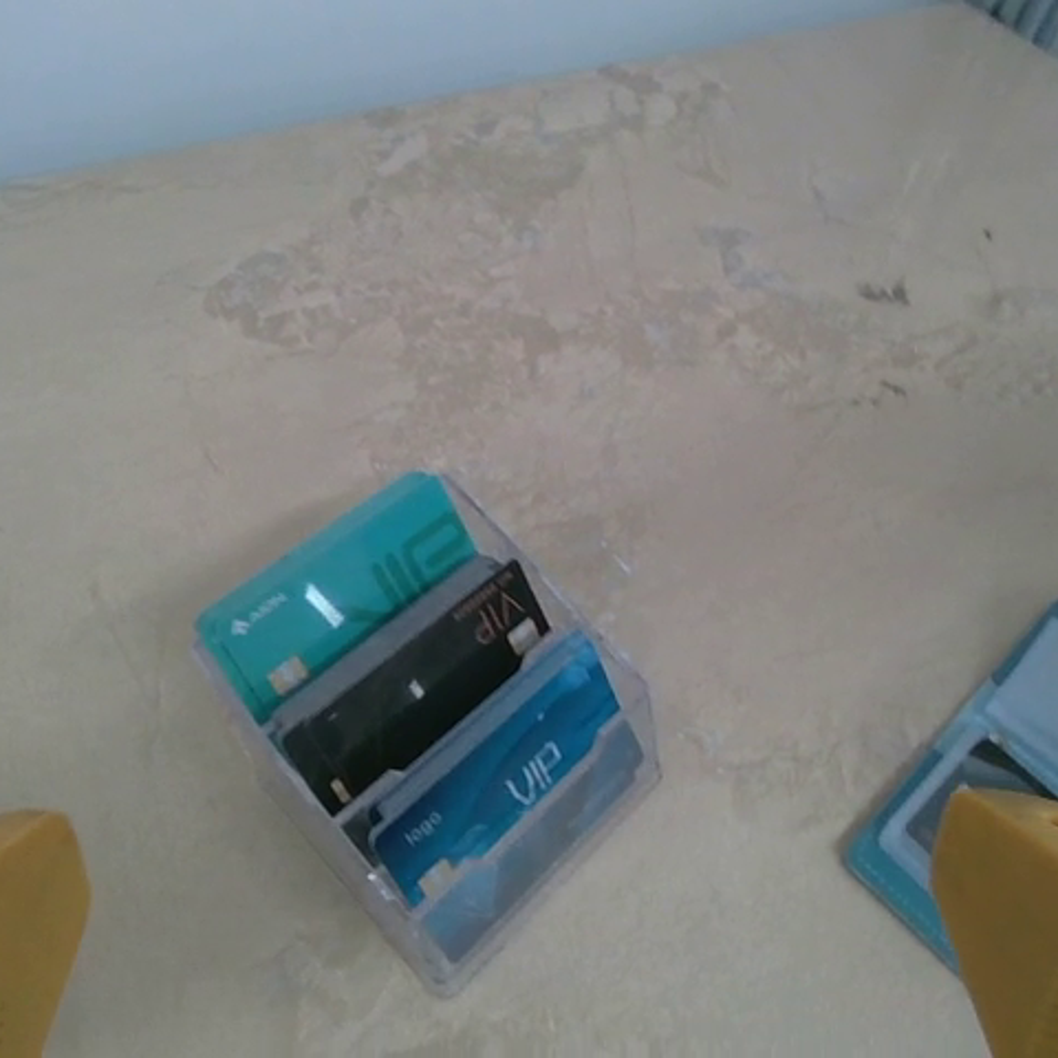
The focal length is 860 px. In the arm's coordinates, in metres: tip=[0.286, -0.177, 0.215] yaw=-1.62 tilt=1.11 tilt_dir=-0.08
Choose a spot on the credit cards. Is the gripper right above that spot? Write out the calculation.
Credit cards: at (424, 695)
Spot straight below the gripper: (448, 1052)
Error right in the image ≈ -0.011 m
Error up in the image ≈ 0.090 m
Image right, in the arm's axes = (cos(yaw), sin(yaw)) = (cos(-1.62), sin(-1.62)) = (-0.049, -0.999)
Image up, in the arm's axes = (-sin(yaw), cos(yaw)) = (0.999, -0.049)
Move = error right * image right + error up * image up = -0.011 * (-0.049, -0.999) + 0.090 * (0.999, -0.049) = (0.090, 0.007) m
Goal = tip + move = (0.286, -0.177) + (0.090, 0.007) = (0.376, -0.170) m
Length of the move = sqrt(0.090^2 + 0.007^2) = 0.090 m
Lined up (within 0.02 m)? 0.090 >= 0.02, so no
